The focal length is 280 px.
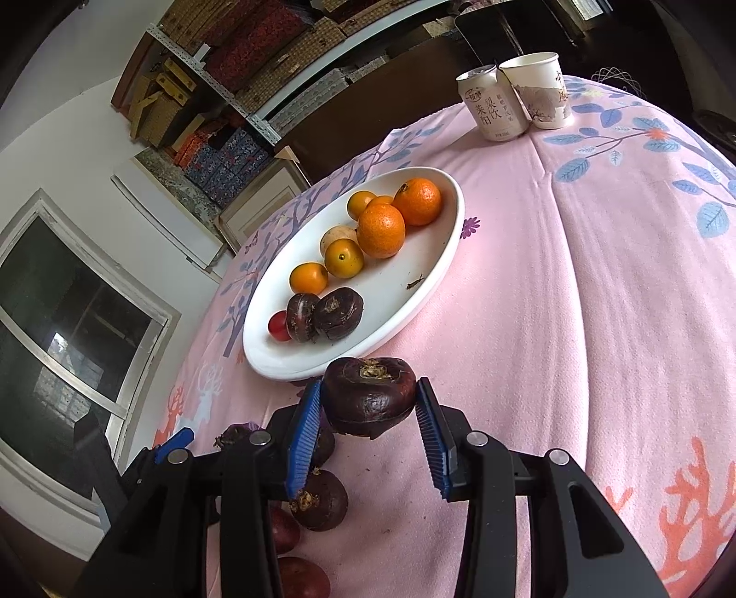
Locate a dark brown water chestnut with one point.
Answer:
(368, 400)

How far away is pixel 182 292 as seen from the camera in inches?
48.42

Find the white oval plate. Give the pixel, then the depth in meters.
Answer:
(414, 258), 0.228 meters

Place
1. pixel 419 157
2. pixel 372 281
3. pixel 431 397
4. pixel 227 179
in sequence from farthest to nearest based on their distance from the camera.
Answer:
1. pixel 227 179
2. pixel 419 157
3. pixel 372 281
4. pixel 431 397

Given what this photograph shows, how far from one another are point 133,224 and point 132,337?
0.59m

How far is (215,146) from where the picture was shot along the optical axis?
1.17 meters

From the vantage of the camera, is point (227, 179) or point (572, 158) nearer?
point (572, 158)

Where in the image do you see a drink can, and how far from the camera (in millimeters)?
(492, 106), 228 millimeters

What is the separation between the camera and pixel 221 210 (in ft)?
4.78

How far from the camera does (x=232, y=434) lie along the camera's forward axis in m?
0.21

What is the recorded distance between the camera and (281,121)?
1002mm

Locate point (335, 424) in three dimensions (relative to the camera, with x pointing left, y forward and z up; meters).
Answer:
(0.014, 0.111, -0.046)

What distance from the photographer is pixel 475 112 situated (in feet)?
0.82

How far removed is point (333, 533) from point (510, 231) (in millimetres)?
241

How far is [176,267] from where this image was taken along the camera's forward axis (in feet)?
3.99

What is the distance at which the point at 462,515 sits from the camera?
0.11 metres

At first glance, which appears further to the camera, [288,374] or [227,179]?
[227,179]

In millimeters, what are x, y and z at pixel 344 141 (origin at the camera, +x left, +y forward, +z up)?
(105, 1003, 704)

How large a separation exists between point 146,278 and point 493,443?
1528mm

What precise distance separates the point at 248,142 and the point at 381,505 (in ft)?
4.91

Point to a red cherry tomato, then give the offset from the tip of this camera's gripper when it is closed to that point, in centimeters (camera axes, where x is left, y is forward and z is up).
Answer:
[278,328], offset (8.5, 12.3, 2.3)
